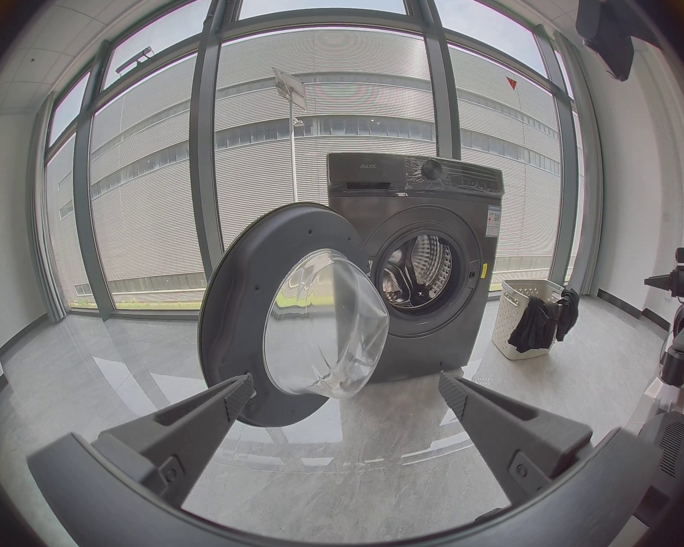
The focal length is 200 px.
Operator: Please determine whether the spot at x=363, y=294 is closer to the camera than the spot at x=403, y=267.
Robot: Yes
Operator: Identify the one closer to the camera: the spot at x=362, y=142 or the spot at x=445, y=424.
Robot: Comparing how far the spot at x=362, y=142 and the spot at x=445, y=424 are from the camera, the nearer is the spot at x=445, y=424.
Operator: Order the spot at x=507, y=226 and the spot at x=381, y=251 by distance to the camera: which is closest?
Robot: The nearer to the camera, of the spot at x=507, y=226 and the spot at x=381, y=251, is the spot at x=381, y=251.
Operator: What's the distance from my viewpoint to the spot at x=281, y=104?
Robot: In this image, the depth of the spot at x=281, y=104 is roughly 93.7 centimeters.
